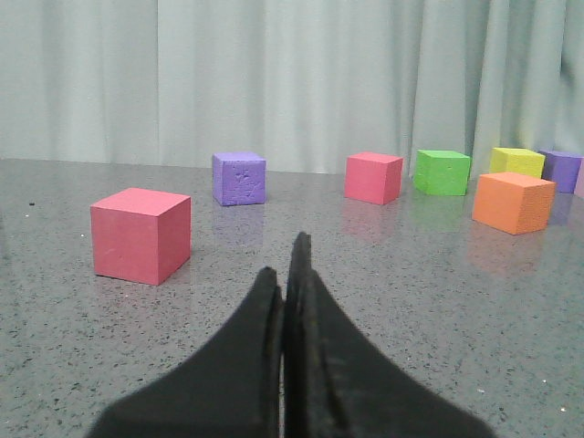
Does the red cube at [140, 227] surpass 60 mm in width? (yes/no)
yes
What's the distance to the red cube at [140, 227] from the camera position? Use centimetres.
~35 cm
